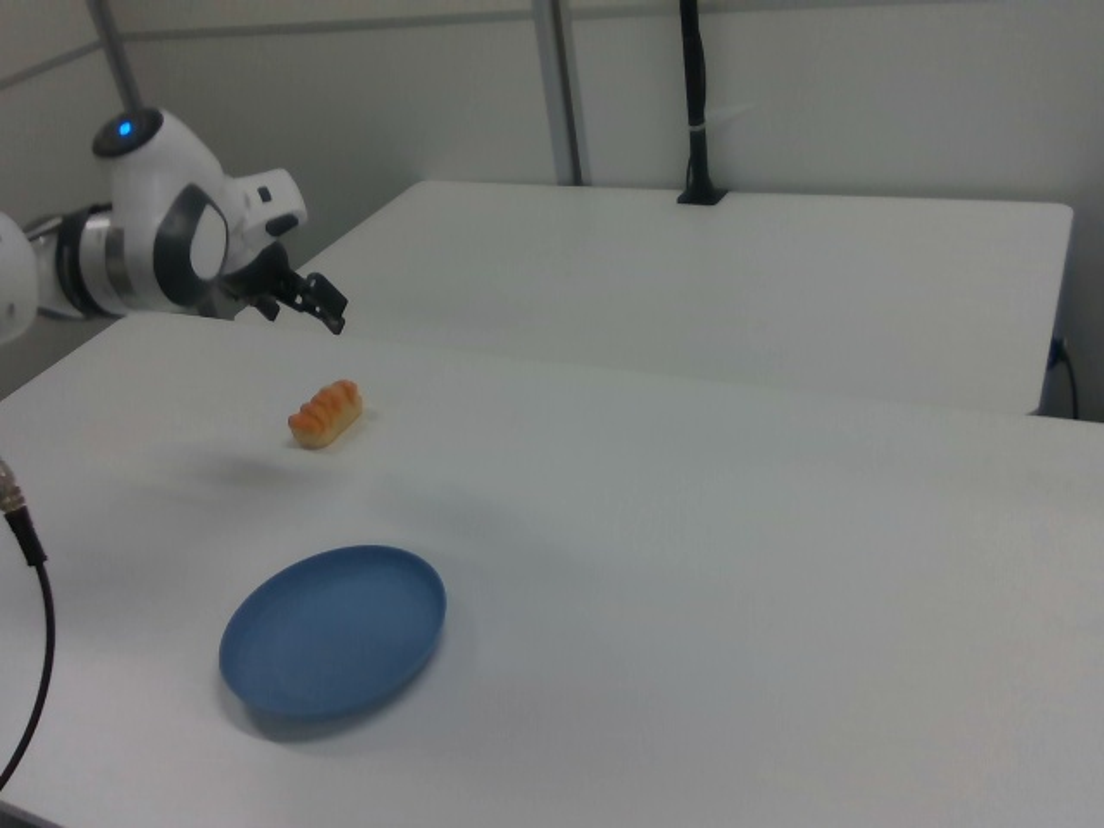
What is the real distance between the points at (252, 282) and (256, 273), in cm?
1.2
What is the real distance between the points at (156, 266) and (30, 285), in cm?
18.0
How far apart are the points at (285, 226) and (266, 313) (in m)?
0.20
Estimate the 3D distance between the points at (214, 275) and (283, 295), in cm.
18.6
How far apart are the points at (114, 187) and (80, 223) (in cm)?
5.6
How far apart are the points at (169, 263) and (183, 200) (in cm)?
6.3
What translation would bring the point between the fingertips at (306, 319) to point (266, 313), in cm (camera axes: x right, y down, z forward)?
-4.6, -0.8, -0.2
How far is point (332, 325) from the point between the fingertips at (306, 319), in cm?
5.4
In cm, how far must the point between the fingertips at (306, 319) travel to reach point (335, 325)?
5.7
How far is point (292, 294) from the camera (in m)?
1.15
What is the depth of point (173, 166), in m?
0.94
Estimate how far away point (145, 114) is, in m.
0.94
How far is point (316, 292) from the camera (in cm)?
113.1
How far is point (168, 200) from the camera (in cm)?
93.5
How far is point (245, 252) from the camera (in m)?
1.06
